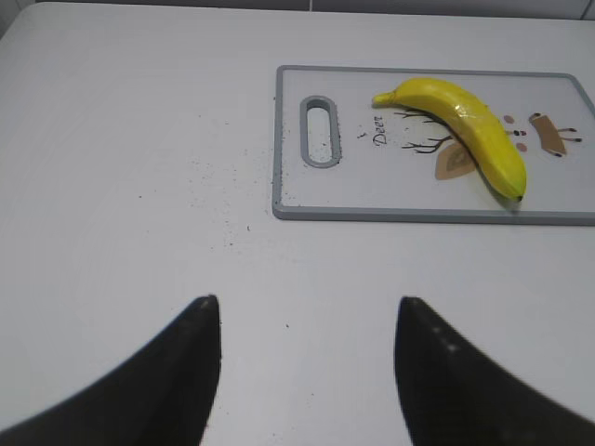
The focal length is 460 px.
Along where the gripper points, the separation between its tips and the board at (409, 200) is 30 centimetres.
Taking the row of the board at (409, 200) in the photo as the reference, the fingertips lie below it.
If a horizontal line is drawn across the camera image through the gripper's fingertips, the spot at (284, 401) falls below it.
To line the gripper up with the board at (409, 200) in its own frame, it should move 10 centimetres to the right and 7 centimetres down.
